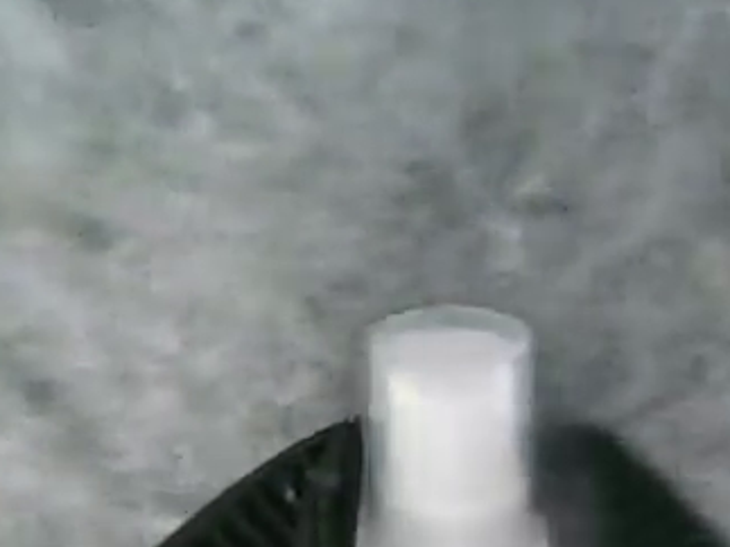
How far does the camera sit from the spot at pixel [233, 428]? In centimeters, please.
13 cm

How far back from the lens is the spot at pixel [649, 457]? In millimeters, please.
122 mm

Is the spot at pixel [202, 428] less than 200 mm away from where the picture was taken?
yes

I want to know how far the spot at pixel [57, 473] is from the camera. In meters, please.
0.13 m

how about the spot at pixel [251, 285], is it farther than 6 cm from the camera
yes

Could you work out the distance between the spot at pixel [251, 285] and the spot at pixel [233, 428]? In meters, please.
0.02 m

